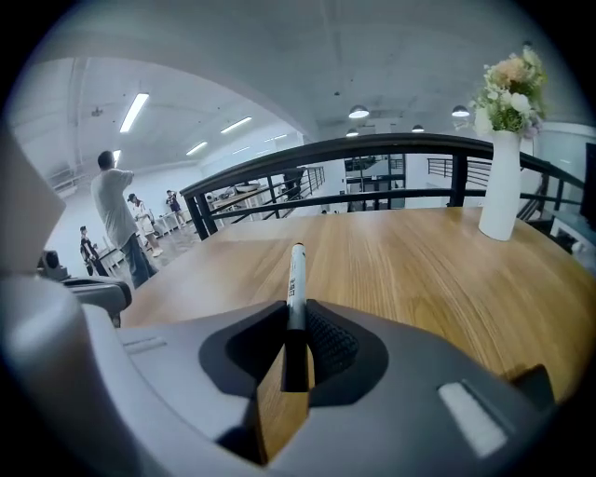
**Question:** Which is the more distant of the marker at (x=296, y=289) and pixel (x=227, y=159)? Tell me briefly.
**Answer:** Probably pixel (x=227, y=159).

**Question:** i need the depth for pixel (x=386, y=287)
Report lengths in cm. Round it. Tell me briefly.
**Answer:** Around 17 centimetres.

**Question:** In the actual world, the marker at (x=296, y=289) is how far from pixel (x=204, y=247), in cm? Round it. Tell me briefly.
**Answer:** About 48 centimetres apart.

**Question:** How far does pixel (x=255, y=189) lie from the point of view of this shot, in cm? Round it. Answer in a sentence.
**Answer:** It's 232 centimetres away.

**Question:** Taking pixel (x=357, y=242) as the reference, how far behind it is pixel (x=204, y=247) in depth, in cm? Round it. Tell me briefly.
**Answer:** Around 15 centimetres, I think.

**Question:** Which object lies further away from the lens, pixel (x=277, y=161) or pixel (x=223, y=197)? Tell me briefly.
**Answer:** Pixel (x=223, y=197), by depth.

